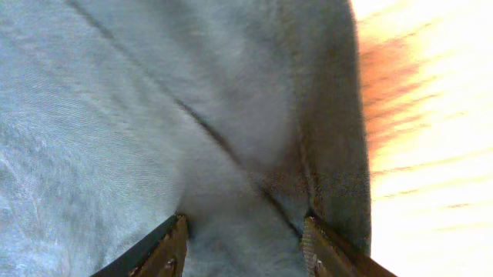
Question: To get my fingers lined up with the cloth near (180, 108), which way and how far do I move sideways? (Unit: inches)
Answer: left: 0.9 in

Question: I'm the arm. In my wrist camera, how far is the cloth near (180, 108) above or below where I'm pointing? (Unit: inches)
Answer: up: 1.7 in

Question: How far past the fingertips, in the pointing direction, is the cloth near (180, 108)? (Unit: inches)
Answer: ~0.6 in

